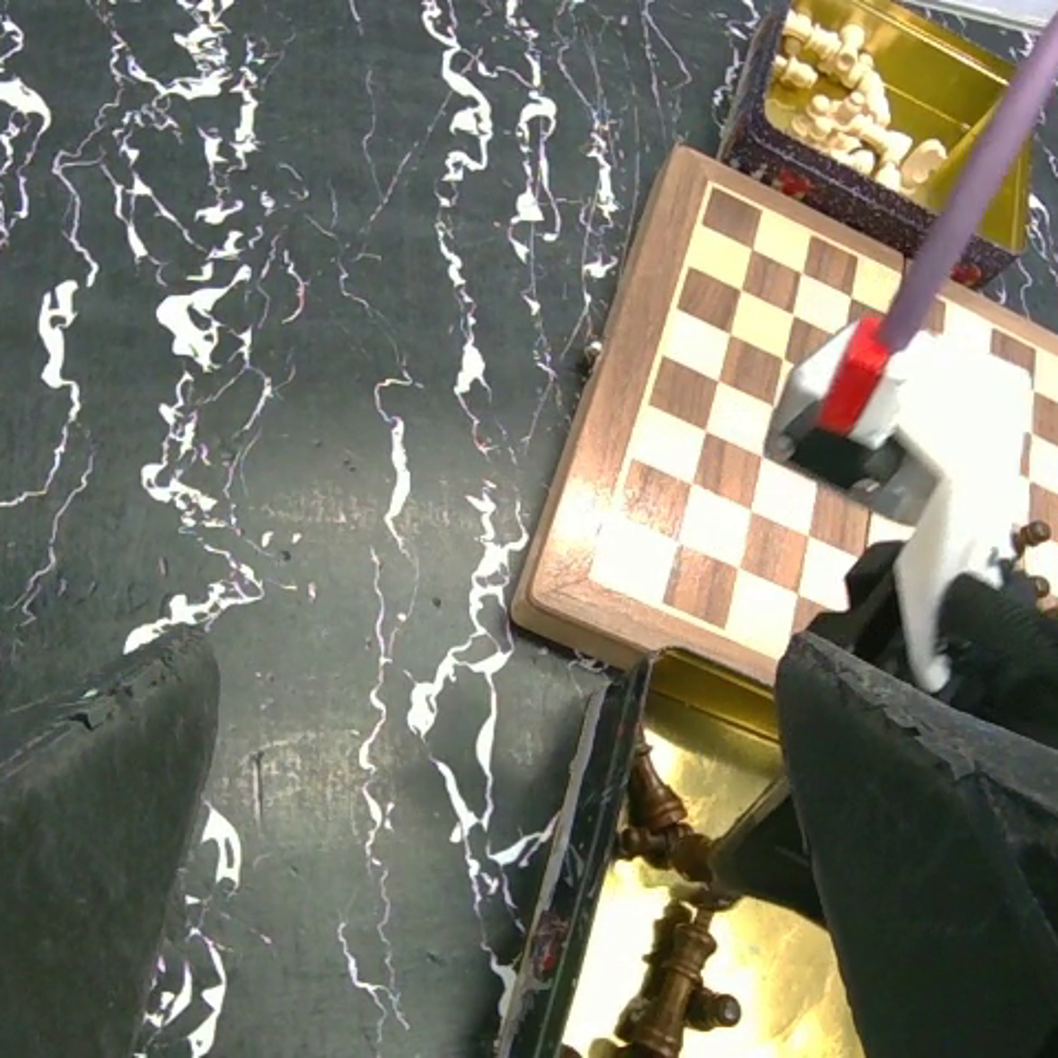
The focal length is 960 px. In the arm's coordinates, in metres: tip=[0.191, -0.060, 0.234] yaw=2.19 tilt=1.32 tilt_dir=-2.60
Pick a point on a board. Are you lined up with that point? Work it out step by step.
Board: pixel (693, 552)
Spot straight below the gripper: (315, 835)
Error right in the picture: about 0.147 m
Error up in the picture: about 0.120 m
Picture right, in the arm's axes = (cos(yaw), sin(yaw)) = (cos(2.19), sin(2.19)) = (-0.580, 0.814)
Picture up, in the arm's axes = (-sin(yaw), cos(yaw)) = (-0.814, -0.580)
Move = error right * picture right + error up * picture up = 0.147 * (-0.580, 0.814) + 0.120 * (-0.814, -0.580) = (-0.183, 0.050) m
New position = tip + move = (0.191, -0.060) + (-0.183, 0.050) = (0.008, -0.010) m
Distance to move = sqrt((-0.183)^2 + 0.050^2) = 0.190 m
Lined up (within 0.02 m)? 0.190 >= 0.02, so no
